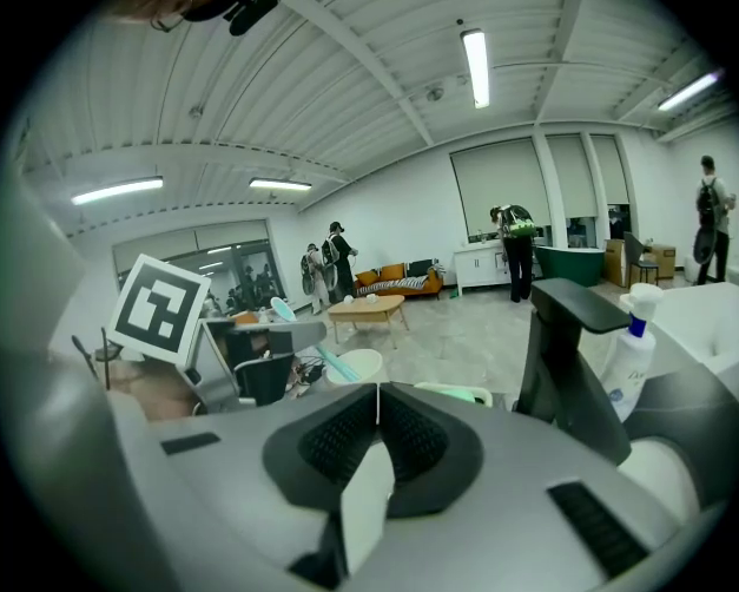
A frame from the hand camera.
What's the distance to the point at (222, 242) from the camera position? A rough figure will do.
Roughly 338cm

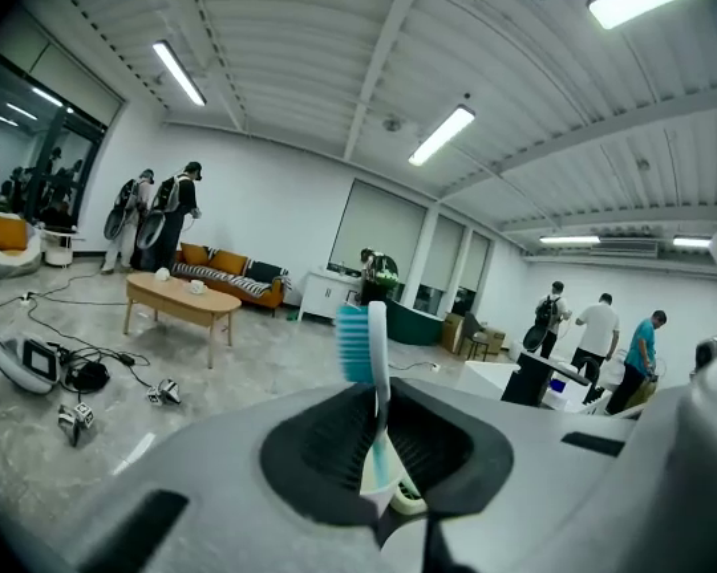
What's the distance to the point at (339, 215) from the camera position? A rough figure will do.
Roughly 352cm

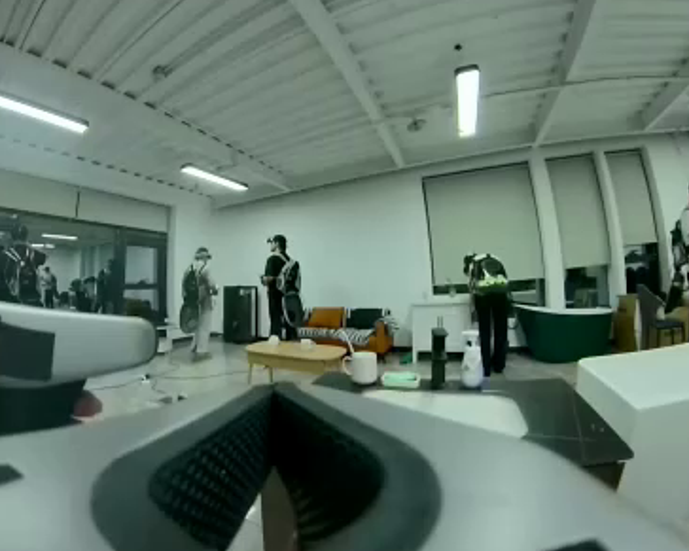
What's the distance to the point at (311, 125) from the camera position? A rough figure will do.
Roughly 316cm

